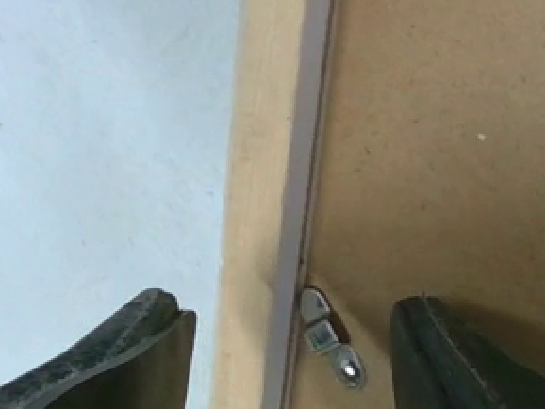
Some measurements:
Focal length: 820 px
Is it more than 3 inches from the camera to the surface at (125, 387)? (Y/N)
Y.
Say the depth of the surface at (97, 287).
Around 9.5 inches.
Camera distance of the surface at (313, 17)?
Around 5.9 inches.
